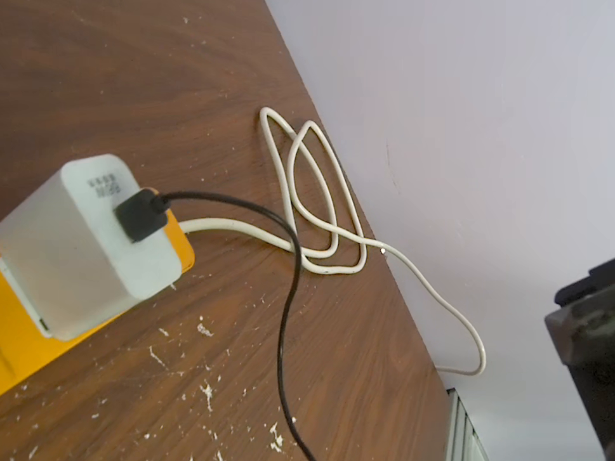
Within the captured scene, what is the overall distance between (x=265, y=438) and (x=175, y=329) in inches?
3.74

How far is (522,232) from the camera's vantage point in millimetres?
550

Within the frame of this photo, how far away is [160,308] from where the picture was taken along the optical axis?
0.25 meters

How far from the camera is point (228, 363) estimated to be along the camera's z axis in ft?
0.93

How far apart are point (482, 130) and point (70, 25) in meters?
0.46

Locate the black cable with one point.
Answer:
(280, 359)

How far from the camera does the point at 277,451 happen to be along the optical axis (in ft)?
0.95

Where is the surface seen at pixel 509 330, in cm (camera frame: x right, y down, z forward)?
(28.3, 13.1, 58.1)

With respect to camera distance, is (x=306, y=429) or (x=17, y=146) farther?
(x=306, y=429)

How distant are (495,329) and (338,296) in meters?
0.28

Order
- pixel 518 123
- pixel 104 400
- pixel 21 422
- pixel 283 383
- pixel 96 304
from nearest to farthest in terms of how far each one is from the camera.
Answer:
pixel 96 304 < pixel 21 422 < pixel 104 400 < pixel 283 383 < pixel 518 123

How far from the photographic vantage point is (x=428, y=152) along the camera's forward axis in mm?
576

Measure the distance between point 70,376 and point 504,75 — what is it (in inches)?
21.12

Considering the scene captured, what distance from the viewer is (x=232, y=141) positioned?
1.275 feet

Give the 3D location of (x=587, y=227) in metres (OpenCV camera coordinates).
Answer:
(0.350, -0.002, 0.521)

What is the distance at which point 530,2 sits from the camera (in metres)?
0.50

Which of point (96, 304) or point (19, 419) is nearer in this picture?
point (96, 304)

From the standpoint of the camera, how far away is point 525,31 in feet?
1.66
